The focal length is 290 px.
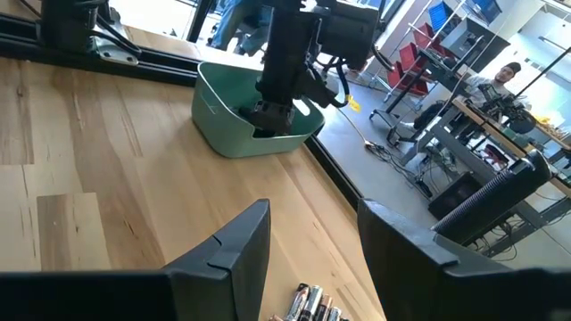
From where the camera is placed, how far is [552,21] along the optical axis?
3568mm

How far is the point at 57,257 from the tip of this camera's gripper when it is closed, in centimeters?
23.7

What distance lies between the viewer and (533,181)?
1.21 metres

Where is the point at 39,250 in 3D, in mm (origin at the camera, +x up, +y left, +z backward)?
(-71, 198, -226)

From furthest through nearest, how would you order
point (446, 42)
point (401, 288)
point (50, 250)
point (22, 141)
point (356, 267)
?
point (446, 42)
point (356, 267)
point (22, 141)
point (50, 250)
point (401, 288)

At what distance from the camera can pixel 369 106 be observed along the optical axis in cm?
402.0

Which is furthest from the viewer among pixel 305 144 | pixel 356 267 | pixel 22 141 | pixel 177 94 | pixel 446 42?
pixel 446 42

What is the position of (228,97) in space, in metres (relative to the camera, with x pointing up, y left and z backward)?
(0.110, 0.108, -0.505)

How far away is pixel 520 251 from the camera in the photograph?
9.417 ft

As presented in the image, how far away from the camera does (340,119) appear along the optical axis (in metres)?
3.17

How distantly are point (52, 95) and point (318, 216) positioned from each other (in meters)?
0.38

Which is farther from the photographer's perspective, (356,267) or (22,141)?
(356,267)

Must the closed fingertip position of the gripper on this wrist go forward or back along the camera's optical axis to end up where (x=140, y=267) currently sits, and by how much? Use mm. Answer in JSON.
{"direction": "forward", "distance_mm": 145}

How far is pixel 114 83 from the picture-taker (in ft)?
1.36

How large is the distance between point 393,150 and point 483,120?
3.217ft

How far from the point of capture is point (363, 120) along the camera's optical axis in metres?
3.46

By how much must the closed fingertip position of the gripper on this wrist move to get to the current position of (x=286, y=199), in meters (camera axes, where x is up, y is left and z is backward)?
(-0.039, 0.016, -0.316)

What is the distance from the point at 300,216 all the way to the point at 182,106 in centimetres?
25.3

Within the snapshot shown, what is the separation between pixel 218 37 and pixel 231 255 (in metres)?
2.77

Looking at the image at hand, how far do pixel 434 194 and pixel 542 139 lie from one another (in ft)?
3.71

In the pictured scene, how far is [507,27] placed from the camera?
3819mm

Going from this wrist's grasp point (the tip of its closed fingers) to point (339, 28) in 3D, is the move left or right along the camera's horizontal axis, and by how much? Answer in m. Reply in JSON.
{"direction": "right", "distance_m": 0.048}

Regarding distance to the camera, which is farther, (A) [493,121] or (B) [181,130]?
(A) [493,121]

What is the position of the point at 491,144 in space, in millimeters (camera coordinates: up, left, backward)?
(137, -1781, -2550)

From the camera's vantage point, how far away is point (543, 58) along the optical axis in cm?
357.8

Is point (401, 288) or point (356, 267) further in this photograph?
point (356, 267)

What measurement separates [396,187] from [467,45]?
1576 millimetres
